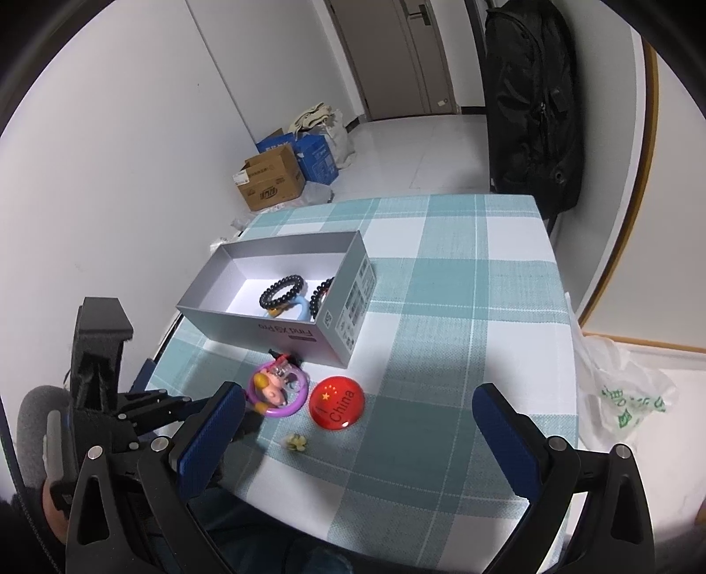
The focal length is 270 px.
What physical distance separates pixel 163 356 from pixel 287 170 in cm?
98.4

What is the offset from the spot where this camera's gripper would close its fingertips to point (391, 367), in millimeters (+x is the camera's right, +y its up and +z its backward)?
(23, -10, -73)

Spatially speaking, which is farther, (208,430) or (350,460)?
(350,460)

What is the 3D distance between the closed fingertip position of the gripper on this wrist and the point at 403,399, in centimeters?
6.9

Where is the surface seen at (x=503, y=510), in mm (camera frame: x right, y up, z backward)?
(87, -124, -113)

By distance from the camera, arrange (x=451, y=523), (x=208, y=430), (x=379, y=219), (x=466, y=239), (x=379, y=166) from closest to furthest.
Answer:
(x=208, y=430)
(x=451, y=523)
(x=466, y=239)
(x=379, y=219)
(x=379, y=166)

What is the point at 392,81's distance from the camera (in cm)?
176.0

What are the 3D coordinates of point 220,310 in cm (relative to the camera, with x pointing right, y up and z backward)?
(-16.6, -0.5, -29.6)

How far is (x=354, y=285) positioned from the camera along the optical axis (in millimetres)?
218

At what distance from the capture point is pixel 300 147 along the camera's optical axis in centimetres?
115.7

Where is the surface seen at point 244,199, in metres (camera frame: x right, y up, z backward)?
(-0.533, 0.494, -1.120)

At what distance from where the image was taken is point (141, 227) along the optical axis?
0.75 meters

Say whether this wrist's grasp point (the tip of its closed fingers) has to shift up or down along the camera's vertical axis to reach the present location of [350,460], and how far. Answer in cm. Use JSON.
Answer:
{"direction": "down", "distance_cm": 6.9}

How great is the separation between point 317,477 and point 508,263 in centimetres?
24.3

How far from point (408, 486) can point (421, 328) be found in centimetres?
12.2

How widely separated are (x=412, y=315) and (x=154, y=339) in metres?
1.08

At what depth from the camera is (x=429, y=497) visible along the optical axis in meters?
0.14

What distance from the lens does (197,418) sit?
75 millimetres

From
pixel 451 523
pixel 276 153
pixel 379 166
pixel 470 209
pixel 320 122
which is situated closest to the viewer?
pixel 451 523

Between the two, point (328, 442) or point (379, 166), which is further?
point (379, 166)

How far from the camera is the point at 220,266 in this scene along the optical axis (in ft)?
0.95

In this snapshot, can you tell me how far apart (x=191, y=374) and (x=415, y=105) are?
256.8 cm

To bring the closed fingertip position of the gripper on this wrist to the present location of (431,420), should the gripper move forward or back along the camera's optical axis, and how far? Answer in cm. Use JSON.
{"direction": "forward", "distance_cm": 3.9}

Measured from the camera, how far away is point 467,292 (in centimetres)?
22.5

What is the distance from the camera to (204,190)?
3.218 ft

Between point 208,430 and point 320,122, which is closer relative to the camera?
point 208,430

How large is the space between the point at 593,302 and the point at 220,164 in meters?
1.41
